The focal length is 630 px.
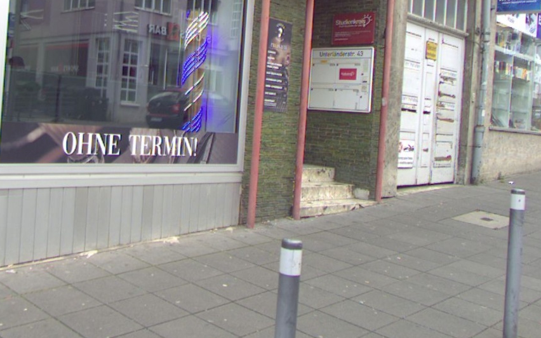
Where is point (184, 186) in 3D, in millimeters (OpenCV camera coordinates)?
(-796, 162, 5860)

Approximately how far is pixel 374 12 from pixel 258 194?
127 inches

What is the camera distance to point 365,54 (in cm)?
864

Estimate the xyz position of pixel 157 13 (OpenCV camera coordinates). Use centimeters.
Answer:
(-503, -676, 2799)

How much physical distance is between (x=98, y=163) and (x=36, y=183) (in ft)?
1.99

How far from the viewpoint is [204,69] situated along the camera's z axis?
22.1ft

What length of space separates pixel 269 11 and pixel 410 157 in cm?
389

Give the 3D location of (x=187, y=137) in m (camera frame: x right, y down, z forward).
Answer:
(-0.77, -0.28, 5.87)

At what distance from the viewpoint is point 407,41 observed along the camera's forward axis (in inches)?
367

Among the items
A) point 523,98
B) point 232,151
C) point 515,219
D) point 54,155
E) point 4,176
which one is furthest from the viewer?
point 523,98

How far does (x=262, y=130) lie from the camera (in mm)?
6613

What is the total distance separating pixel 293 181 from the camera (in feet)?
23.9

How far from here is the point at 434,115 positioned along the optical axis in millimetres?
10218

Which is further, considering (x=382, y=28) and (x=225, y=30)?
(x=382, y=28)

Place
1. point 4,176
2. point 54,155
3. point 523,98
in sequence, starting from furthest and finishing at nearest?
point 523,98 > point 54,155 > point 4,176

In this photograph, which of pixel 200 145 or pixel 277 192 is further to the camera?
pixel 277 192

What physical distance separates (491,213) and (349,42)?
2625 millimetres

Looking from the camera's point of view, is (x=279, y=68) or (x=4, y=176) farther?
(x=279, y=68)

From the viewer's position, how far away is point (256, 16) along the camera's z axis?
21.2 feet

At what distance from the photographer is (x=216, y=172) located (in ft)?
20.3

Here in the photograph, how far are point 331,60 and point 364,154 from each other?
131cm

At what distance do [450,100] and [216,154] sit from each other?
5.58 metres

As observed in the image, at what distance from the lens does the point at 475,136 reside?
1115 centimetres
